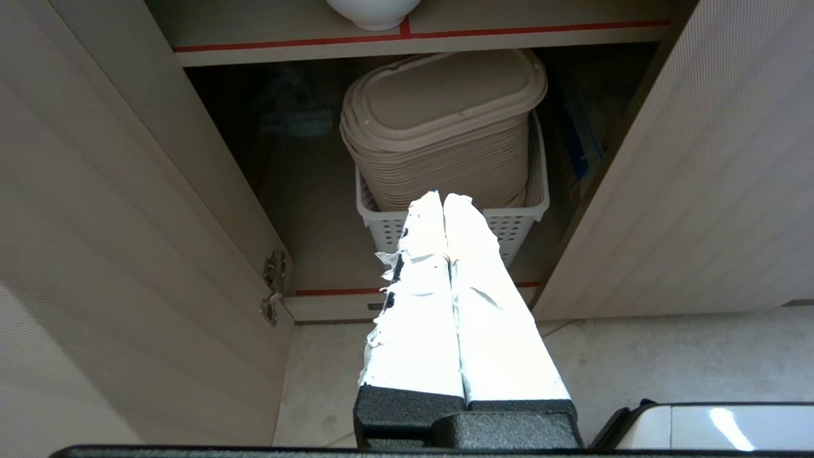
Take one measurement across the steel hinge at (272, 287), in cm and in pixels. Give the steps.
Actual span ~ 10.8 cm
Opposite edges: (270, 323), (276, 250)
Span in pixels = sqrt((276 - 270)**2 + (323 - 250)**2) = 73 px
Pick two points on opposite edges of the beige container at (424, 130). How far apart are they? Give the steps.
Actual span ~ 22.7 cm
Opposite edges: (341, 133), (527, 128)
Span in pixels = sqrt((527 - 341)**2 + (133 - 128)**2) = 186 px
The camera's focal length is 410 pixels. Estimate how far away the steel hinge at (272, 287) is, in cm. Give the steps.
Distance = focal length * actual span / span in pixels = 410 * 10.8 / 73 = 60.7 cm
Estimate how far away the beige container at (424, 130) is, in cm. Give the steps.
Distance = focal length * actual span / span in pixels = 410 * 22.7 / 186 = 50.0 cm
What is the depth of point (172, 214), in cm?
37.7
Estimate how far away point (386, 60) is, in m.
0.544
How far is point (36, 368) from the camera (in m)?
0.250
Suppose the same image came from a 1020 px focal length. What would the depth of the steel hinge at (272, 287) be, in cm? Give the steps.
Distance = focal length * actual span / span in pixels = 1020 * 10.8 / 73 = 150.9 cm
